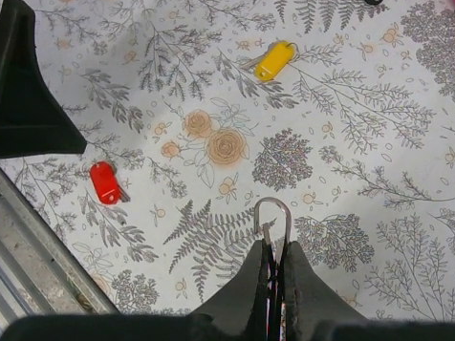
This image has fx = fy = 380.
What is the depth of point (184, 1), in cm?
42.1
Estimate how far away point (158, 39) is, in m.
0.413
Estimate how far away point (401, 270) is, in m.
0.324
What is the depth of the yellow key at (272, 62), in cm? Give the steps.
True span: about 4.9 cm
Edges: (258, 78), (290, 44)
Span in pixels = sqrt((290 - 258)^2 + (78 - 44)^2) = 47 px
Depth = focal length * true span / span in pixels = 380 * 4.9 / 47 = 39.6 cm
